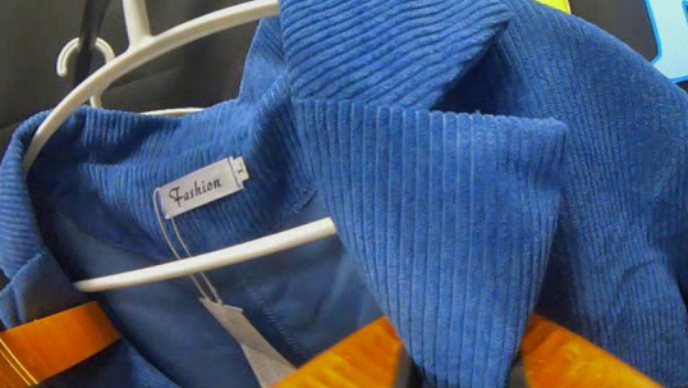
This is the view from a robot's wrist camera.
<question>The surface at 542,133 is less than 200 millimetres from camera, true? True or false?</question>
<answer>True</answer>
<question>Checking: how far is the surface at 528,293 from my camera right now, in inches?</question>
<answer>4.4 inches</answer>
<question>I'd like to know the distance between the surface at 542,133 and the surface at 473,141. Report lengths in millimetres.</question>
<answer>23 millimetres</answer>
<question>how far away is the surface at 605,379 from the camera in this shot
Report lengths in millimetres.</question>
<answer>84 millimetres</answer>
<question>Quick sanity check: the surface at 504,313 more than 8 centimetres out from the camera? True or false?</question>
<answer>True</answer>
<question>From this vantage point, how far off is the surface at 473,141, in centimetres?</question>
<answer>10.9 centimetres</answer>
